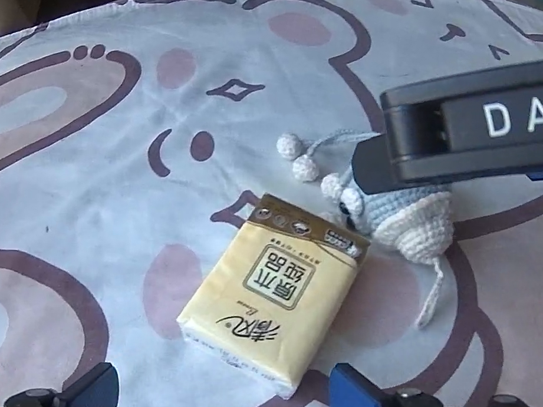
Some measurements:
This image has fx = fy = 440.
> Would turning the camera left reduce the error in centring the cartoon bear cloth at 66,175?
yes
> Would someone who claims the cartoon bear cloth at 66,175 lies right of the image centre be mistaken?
yes
